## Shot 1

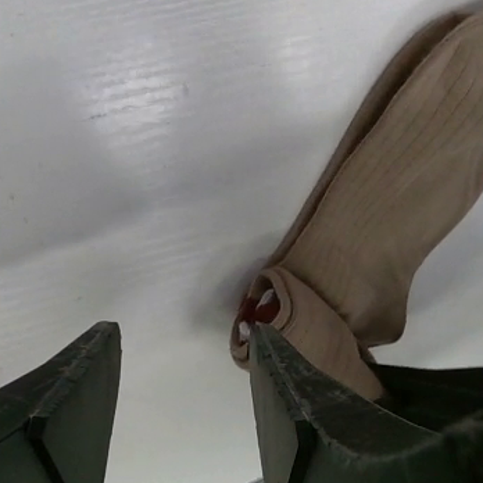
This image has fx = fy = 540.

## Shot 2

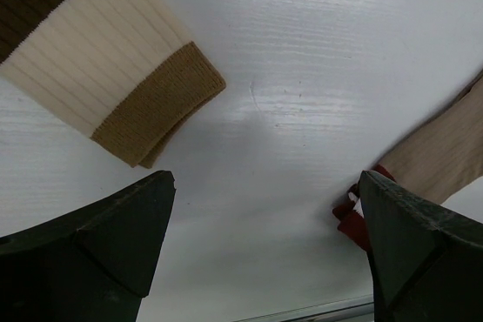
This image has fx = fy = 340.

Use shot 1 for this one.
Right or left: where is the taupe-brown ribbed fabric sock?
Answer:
right
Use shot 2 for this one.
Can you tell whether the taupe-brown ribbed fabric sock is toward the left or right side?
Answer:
left
